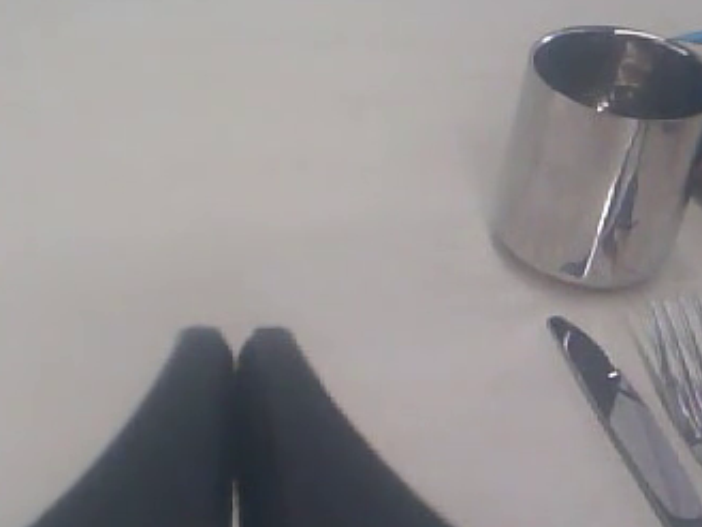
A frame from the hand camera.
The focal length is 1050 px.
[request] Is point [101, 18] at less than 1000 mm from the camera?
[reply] yes
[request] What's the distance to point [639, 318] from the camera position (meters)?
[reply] about 0.402 m
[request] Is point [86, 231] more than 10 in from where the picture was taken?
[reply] yes
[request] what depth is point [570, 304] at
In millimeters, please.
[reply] about 404 mm
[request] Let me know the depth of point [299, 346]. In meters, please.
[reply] about 0.369 m
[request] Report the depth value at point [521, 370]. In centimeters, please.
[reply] about 37.5 cm
